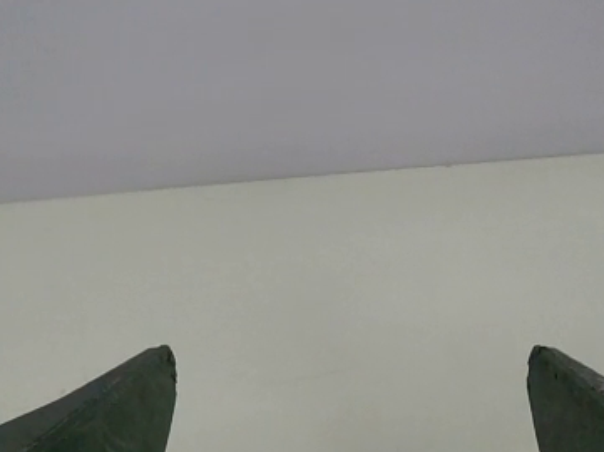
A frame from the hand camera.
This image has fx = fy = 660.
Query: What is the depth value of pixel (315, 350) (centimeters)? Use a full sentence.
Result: In camera coordinates, pixel (315, 350) has a depth of 59.6 cm.
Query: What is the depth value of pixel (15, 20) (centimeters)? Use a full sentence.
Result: In this image, the depth of pixel (15, 20) is roughly 56.2 cm.
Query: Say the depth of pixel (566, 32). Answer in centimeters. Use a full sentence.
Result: The camera sees pixel (566, 32) at a depth of 71.0 cm.
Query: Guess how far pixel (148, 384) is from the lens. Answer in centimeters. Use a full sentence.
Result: From the viewpoint of this photo, pixel (148, 384) is 13.2 cm away.
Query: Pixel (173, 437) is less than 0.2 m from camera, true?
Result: No
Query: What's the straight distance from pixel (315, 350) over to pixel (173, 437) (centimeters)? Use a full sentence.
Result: Going straight from pixel (315, 350) to pixel (173, 437) covers 14.7 cm.
